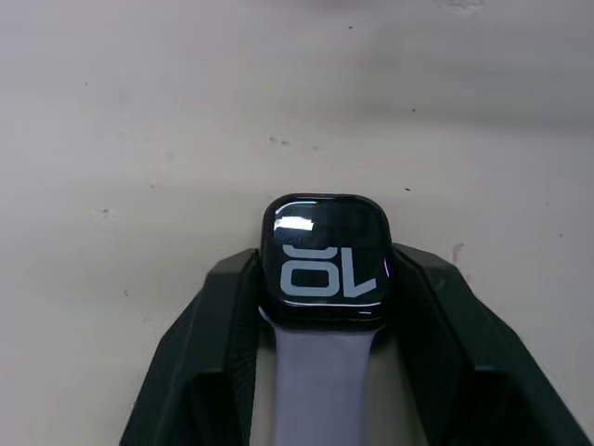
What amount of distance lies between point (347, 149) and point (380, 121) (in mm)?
19

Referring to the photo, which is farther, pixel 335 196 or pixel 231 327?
pixel 335 196

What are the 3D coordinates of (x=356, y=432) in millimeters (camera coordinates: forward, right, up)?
(80, 14, -46)

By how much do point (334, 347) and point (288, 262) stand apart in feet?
0.076

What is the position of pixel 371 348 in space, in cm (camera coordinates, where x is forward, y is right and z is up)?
(9.1, 1.9, -3.2)

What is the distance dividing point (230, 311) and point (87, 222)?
3.09 inches

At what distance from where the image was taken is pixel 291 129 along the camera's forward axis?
0.139m

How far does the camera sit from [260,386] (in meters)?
0.088

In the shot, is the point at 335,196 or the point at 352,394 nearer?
the point at 352,394

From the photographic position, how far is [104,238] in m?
0.117

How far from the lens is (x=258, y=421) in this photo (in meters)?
0.083

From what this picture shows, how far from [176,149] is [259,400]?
0.302 feet

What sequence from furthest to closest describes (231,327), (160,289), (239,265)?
(160,289), (239,265), (231,327)

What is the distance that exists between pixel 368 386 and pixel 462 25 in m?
0.167

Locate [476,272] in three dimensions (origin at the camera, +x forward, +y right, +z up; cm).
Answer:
(10.8, 5.4, -1.5)

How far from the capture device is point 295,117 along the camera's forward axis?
142mm

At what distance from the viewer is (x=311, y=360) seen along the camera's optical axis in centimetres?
8.7

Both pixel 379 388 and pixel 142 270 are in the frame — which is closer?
pixel 379 388

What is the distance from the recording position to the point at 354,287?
0.086 metres

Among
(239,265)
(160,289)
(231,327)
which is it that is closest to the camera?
(231,327)

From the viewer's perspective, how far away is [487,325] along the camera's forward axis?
63mm

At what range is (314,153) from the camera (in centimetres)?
13.3
